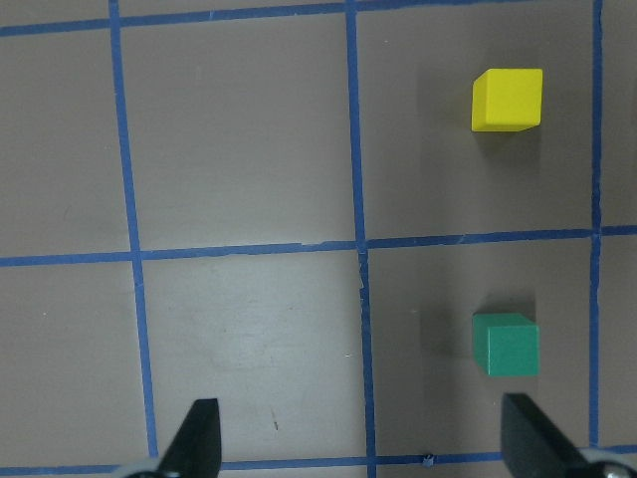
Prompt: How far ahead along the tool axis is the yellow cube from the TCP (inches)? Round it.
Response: About 11 inches.

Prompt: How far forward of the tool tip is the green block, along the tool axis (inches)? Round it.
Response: About 11 inches.

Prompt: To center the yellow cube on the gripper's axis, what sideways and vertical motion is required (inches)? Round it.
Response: Right 6 inches and up 6 inches.

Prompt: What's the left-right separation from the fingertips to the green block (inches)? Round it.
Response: Right 6 inches.

